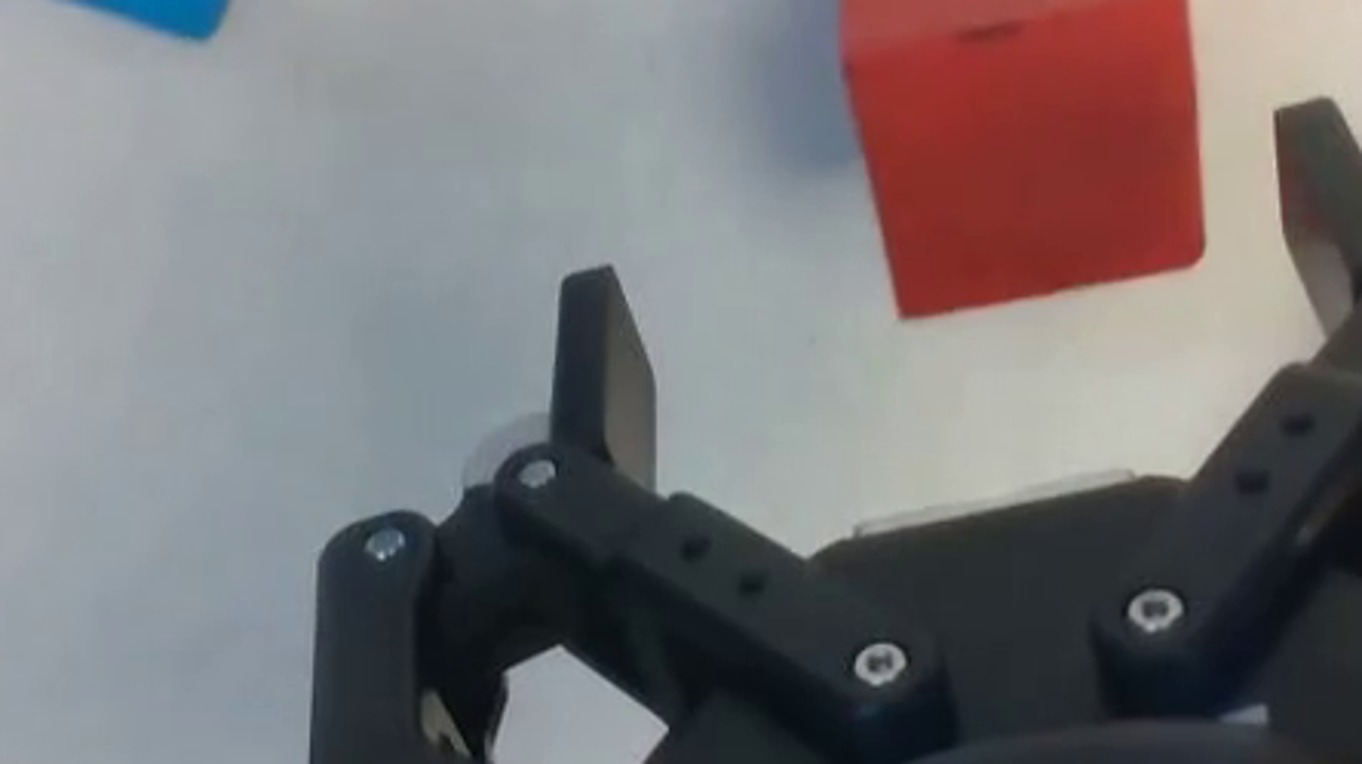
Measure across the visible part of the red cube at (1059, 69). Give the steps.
True size: about 4.8 cm
Endpoints: (852, 111), (1189, 43)
Size in the image = sqrt((1189 - 852)^2 + (111 - 43)^2) = 344 px
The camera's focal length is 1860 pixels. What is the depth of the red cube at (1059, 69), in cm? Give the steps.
Distance = focal length * true size / size in the image = 1860 * 4.8 / 344 = 26.0 cm
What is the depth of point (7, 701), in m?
0.44
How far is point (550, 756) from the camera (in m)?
0.45
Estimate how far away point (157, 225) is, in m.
0.35
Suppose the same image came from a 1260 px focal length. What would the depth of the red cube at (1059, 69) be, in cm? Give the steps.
Distance = focal length * true size / size in the image = 1260 * 4.8 / 344 = 17.6 cm
